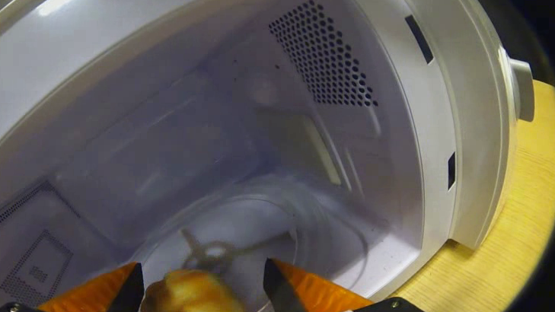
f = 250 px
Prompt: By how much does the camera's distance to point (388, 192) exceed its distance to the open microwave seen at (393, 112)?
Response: About 0.039 meters

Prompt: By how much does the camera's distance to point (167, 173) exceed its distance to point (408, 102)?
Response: About 0.189 meters

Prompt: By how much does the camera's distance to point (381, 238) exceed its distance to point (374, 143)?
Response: About 0.028 meters

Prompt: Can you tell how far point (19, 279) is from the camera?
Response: About 0.095 meters

